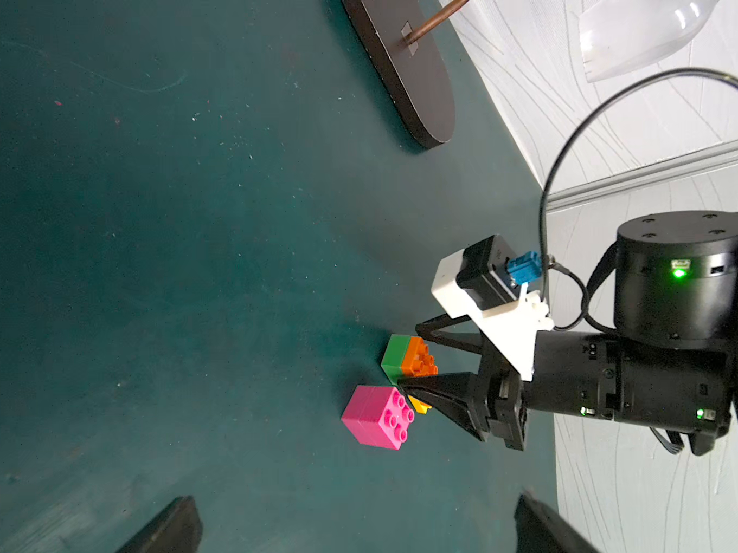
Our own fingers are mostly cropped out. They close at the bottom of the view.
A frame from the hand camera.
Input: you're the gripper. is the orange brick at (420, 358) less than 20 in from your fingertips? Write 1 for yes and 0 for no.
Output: 1
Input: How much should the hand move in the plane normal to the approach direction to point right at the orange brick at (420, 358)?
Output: 1.9 in to the right and 3.1 in down
